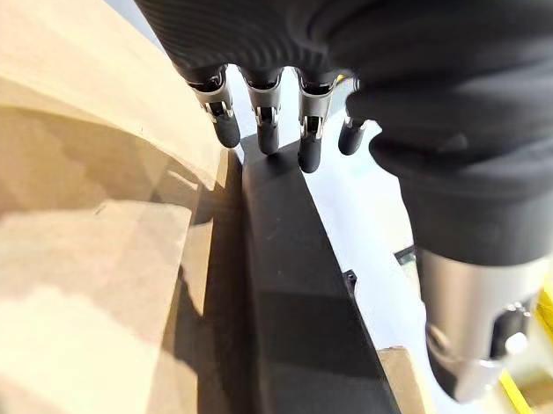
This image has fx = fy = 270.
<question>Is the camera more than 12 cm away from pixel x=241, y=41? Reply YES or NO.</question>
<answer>NO</answer>
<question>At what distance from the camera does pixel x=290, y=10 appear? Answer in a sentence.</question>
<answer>Pixel x=290, y=10 is at a depth of 6.5 cm.</answer>
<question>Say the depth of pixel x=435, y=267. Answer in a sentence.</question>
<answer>The distance from the camera to pixel x=435, y=267 comes out to 7.8 cm.</answer>
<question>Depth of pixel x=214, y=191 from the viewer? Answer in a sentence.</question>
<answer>Pixel x=214, y=191 is at a depth of 19.2 cm.</answer>
